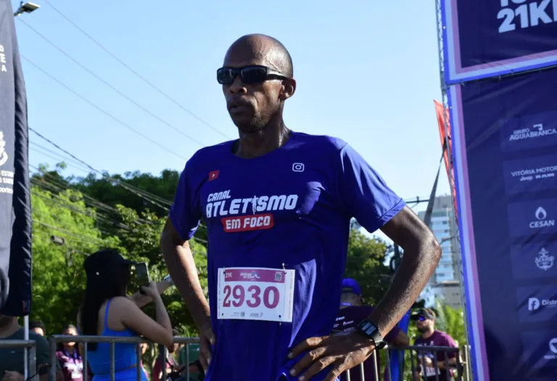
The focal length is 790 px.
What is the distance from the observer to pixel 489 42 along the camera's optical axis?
6074 mm

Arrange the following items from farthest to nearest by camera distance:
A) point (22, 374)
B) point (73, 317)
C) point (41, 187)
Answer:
point (41, 187), point (73, 317), point (22, 374)

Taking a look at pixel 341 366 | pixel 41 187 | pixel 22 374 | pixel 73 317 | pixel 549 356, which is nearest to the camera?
pixel 341 366

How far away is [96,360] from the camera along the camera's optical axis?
5.18m

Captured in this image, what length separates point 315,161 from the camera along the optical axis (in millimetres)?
2738

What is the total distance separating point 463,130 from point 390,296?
3.69 meters

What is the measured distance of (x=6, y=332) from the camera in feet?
16.4

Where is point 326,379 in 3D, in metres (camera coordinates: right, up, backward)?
(0.15, -0.60, -2.50)

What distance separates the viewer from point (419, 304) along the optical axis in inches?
1193

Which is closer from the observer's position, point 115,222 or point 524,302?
point 524,302

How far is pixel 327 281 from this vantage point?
105 inches

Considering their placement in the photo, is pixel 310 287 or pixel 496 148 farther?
pixel 496 148

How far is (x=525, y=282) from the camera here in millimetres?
5793

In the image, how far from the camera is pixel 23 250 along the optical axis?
13.3 ft

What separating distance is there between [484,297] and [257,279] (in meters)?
3.64

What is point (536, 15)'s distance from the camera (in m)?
5.91

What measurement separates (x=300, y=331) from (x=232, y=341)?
0.24m

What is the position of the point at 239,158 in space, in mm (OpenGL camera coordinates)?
(-143, 119, -2902)

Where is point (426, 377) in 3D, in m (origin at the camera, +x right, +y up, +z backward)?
(1.34, -1.71, -7.15)

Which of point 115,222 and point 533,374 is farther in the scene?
point 115,222

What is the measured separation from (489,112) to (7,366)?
384cm

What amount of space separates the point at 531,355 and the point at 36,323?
5595 millimetres

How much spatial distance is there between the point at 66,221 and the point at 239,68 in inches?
1557
